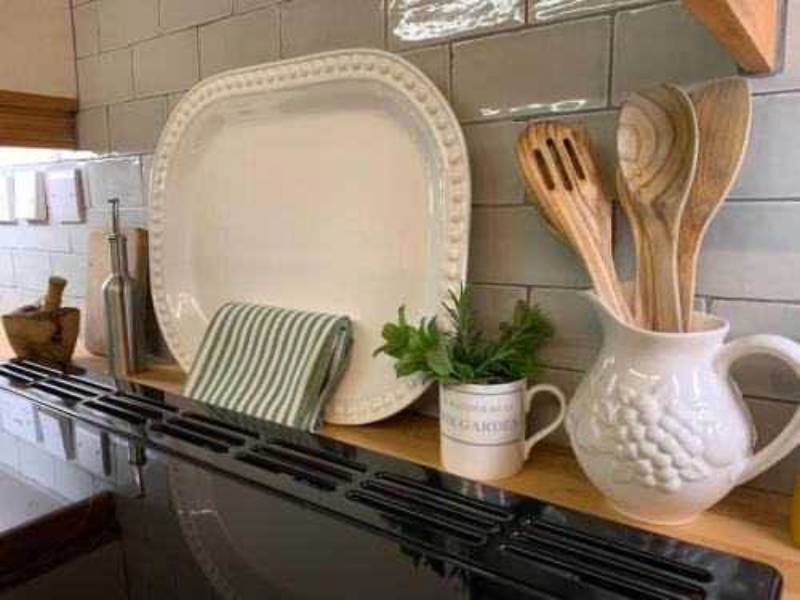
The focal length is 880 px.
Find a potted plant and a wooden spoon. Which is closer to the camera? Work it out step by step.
Potted plant: at (477, 383), depth ≈ 80.3 cm
Wooden spoon: at (711, 170), depth ≈ 71.6 cm
Depths: 71.6 < 80.3
Closer to the camera: wooden spoon
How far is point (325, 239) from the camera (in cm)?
98.6
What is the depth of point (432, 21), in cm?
89.9
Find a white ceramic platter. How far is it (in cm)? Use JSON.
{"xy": [311, 207], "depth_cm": 99.5}
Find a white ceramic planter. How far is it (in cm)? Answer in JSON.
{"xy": [490, 428], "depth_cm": 80.2}
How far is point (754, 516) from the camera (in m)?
0.747
